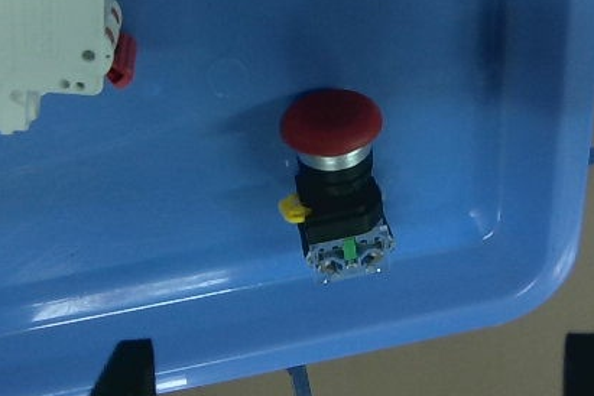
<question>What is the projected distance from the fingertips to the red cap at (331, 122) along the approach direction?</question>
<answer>0.088 m</answer>
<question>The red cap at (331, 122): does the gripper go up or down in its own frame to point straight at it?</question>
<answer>up</answer>
